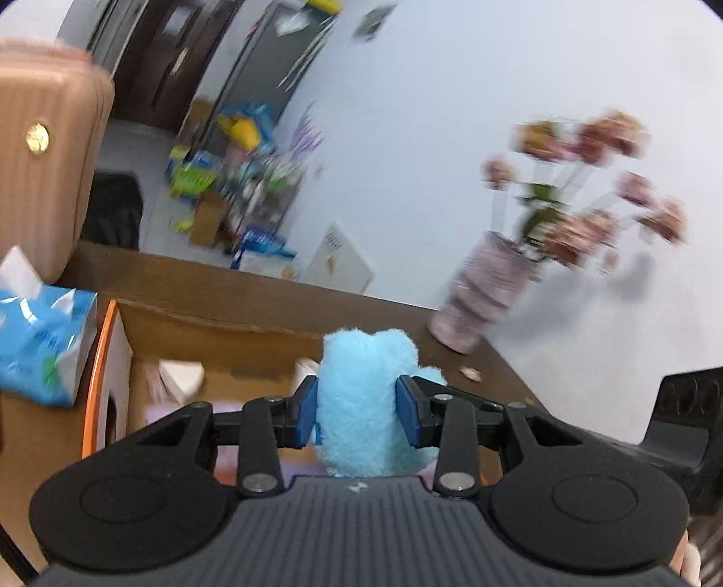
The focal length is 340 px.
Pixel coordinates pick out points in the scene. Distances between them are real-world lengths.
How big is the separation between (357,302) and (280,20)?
102.68 inches

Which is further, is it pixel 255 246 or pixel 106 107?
pixel 255 246

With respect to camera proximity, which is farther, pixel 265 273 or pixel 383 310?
pixel 265 273

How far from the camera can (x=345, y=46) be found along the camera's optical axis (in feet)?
5.918

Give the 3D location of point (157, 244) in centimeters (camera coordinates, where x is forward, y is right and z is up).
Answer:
(168.2, -117.1, 32.9)

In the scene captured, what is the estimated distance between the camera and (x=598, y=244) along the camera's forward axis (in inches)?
18.26

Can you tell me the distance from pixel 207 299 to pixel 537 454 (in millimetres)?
419

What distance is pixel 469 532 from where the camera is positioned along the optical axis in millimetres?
44

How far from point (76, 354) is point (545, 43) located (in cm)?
131.3

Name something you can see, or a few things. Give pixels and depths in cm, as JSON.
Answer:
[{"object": "cardboard box", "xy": [216, 326], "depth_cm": 29.3}]

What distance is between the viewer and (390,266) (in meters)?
1.185

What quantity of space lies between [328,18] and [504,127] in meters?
2.263

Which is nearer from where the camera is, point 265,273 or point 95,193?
point 95,193

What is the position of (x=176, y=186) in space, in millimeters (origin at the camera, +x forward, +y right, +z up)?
(2143, -1367, 858)

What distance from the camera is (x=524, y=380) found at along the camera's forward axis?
734 millimetres

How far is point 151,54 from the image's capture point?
2.599 meters

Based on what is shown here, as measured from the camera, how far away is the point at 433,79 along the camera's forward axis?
112.4 cm

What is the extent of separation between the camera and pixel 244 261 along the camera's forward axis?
148.5cm
